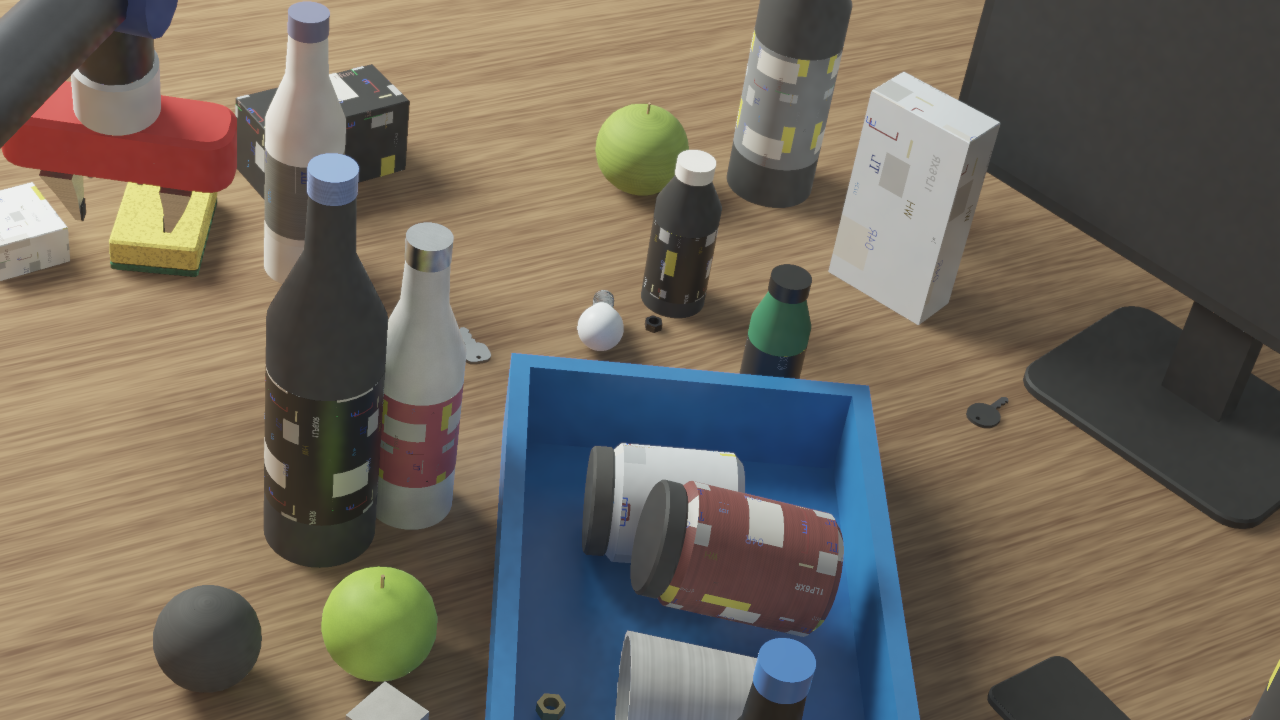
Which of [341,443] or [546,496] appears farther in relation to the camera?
[546,496]

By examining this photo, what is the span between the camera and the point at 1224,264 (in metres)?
1.505

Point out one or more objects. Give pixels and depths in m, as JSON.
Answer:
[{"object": "bulb", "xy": [601, 323], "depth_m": 1.539}, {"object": "nut", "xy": [653, 324], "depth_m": 1.586}]

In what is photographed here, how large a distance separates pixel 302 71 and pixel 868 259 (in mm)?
487

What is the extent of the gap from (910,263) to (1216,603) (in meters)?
0.367

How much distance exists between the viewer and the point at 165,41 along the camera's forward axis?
1.821 m

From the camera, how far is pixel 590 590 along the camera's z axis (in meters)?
1.362

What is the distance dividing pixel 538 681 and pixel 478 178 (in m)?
0.564

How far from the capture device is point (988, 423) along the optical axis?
155.2 centimetres

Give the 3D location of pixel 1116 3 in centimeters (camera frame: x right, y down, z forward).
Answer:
(35.3, -26.4, 148.6)

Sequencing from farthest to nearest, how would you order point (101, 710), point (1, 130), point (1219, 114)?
point (1219, 114)
point (101, 710)
point (1, 130)

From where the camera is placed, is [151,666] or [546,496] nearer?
[151,666]

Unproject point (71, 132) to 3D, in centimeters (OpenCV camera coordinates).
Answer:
(-38.0, -15.2, 134.0)

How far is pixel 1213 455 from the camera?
5.075 feet

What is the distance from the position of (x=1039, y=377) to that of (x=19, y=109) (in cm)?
83.2

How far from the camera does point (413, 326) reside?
1.288m

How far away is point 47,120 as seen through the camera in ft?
4.390

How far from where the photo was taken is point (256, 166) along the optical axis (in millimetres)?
1648
